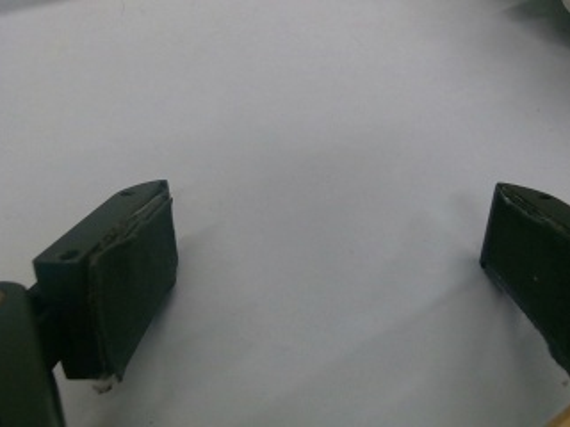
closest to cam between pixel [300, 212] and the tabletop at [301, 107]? Pixel [300, 212].
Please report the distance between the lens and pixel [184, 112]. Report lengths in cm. About 14 cm.
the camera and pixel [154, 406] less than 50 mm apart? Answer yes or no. No.
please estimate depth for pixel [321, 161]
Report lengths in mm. About 124 mm.
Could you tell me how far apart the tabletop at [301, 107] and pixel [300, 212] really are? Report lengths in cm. About 5 cm.
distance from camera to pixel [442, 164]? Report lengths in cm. About 12 cm.
